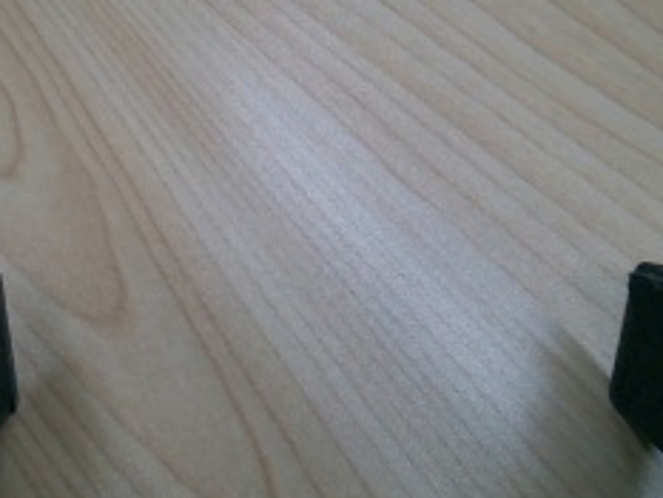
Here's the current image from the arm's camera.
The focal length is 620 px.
Measure how far the bare wood grain @ [251, 186] and the point at [581, 354] are from each other.
6 cm

Between the point at [581, 433] and the point at [177, 226], how far is it?
7 cm

The point at [584, 345] to the point at [263, 385], how far?
5 cm

what depth is the bare wood grain @ [251, 186] at
11 cm

What's the distance from my viewpoint to the point at [172, 163]?
11 cm

